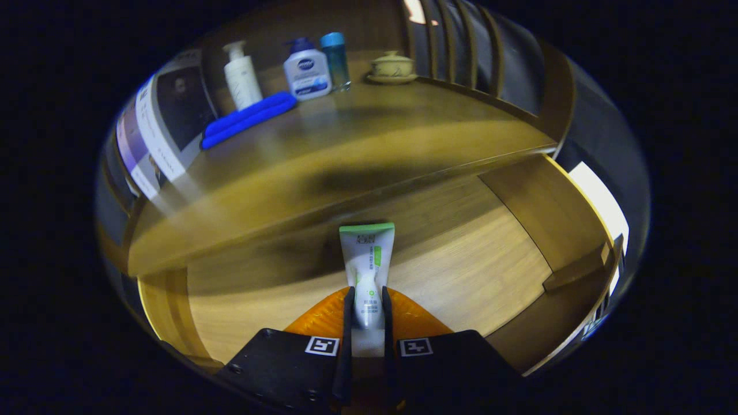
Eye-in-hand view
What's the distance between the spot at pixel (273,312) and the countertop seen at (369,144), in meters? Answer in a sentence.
The vector from the spot at pixel (273,312) to the countertop seen at (369,144) has a length of 0.202m.
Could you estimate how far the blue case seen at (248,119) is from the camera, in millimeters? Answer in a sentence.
Looking through the camera, the blue case seen at (248,119) is about 165mm away.
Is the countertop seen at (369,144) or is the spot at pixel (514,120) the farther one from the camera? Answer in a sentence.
Ranking the countertop seen at (369,144) and the spot at pixel (514,120) by depth, the farther comes out as the spot at pixel (514,120).
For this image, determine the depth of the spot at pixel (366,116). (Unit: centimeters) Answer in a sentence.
The estimated depth of the spot at pixel (366,116) from the camera is 15.1cm.
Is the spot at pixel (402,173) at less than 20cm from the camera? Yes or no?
yes
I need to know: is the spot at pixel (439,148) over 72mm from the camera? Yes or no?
yes
